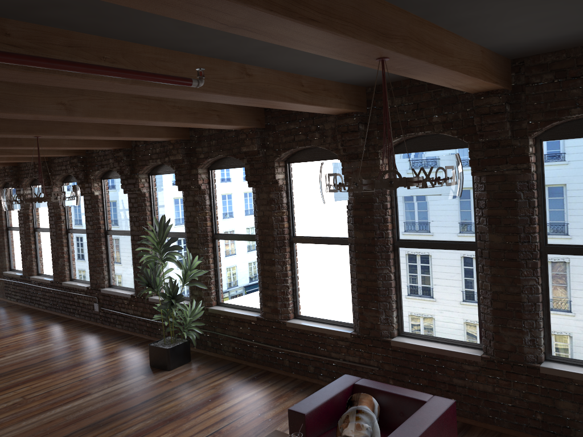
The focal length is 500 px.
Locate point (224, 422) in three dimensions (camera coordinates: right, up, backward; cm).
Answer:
(-69, -235, -521)

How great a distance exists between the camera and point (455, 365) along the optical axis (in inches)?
195

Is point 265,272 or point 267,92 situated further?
point 265,272

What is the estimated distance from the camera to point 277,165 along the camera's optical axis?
20.5 feet

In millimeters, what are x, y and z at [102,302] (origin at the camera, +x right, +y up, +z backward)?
(-3432, -1955, -9144)

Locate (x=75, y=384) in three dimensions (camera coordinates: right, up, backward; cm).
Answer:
(-278, -244, -649)

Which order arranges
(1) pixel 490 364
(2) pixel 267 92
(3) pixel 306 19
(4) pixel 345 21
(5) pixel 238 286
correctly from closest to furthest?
(3) pixel 306 19
(4) pixel 345 21
(2) pixel 267 92
(1) pixel 490 364
(5) pixel 238 286

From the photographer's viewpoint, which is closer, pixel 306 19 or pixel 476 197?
pixel 306 19

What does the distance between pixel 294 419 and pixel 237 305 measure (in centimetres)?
315

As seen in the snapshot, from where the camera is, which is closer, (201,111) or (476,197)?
(476,197)

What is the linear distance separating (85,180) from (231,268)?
3693 mm

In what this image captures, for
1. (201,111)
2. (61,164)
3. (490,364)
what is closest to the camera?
(490,364)

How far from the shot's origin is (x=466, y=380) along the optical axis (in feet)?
16.0

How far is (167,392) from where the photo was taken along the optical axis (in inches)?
238

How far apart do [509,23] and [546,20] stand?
0.24 meters

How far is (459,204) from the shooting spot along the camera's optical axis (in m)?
5.01

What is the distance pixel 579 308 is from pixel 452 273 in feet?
3.76

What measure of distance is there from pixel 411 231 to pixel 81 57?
3.69m

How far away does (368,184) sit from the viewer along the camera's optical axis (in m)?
2.55

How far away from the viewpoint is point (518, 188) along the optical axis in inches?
176

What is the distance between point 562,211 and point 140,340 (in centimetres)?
651

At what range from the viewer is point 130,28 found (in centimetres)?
290

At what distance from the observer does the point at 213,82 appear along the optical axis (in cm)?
369
